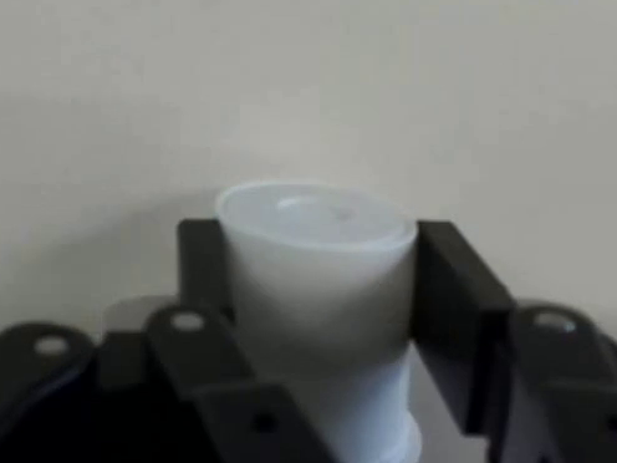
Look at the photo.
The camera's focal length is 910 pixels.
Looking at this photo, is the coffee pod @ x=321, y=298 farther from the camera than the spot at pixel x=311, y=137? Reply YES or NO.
NO.
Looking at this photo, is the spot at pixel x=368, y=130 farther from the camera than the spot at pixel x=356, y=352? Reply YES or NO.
YES.
